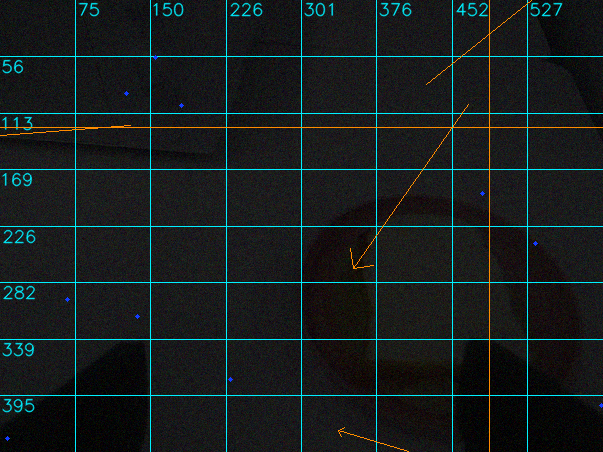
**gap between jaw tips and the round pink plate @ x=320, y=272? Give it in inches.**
~12.3 inches

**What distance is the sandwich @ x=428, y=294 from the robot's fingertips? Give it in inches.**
~10.9 inches

